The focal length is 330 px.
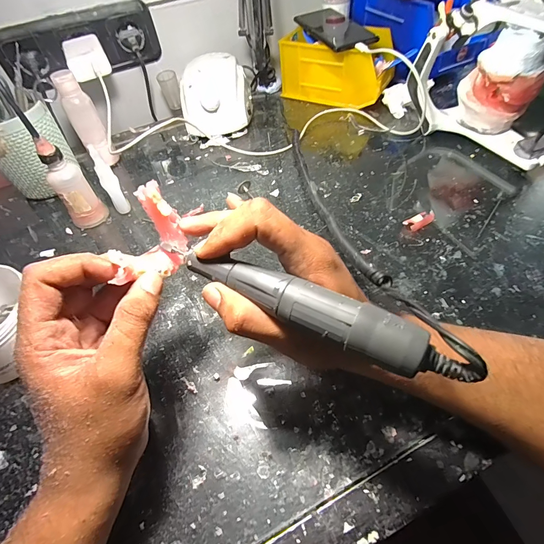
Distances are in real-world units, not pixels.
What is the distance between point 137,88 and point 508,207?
58.1 centimetres

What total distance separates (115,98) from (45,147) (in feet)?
0.84

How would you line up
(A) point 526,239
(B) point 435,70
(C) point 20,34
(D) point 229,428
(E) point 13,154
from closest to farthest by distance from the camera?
1. (D) point 229,428
2. (A) point 526,239
3. (E) point 13,154
4. (C) point 20,34
5. (B) point 435,70

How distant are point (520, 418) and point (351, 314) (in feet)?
0.45

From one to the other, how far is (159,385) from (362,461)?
173 mm

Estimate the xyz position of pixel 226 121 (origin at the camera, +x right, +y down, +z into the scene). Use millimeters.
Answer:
(-70, -230, 500)

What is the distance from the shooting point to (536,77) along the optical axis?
1.200ft

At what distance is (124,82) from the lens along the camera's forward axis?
1.774ft

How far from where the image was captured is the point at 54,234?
0.41 meters

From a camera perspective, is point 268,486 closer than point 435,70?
Yes

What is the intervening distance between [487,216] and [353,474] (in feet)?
1.03

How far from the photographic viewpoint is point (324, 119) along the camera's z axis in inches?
21.11

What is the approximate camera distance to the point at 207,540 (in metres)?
0.22

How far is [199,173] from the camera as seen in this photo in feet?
1.54

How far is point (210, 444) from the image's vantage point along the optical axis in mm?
250

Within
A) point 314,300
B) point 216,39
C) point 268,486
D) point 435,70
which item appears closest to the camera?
point 314,300

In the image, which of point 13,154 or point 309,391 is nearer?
point 309,391

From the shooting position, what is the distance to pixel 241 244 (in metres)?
0.18

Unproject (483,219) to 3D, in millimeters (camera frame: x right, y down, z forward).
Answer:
(239, -59, 370)

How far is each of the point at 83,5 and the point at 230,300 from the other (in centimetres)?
53.2

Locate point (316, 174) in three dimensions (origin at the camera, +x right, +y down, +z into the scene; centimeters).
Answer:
(6.0, -13.3, 44.5)

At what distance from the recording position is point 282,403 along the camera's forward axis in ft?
0.87
